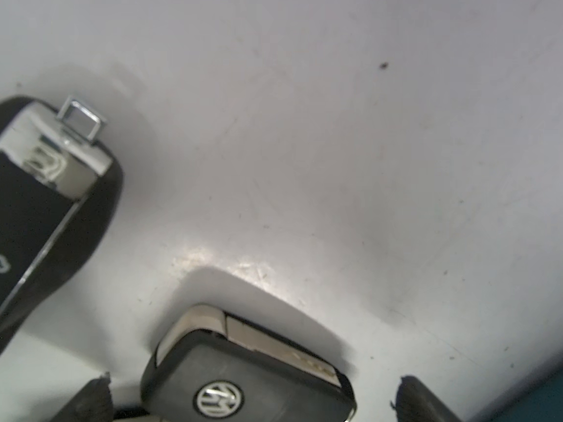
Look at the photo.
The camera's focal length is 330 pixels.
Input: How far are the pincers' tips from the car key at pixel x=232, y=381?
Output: 0.3 inches
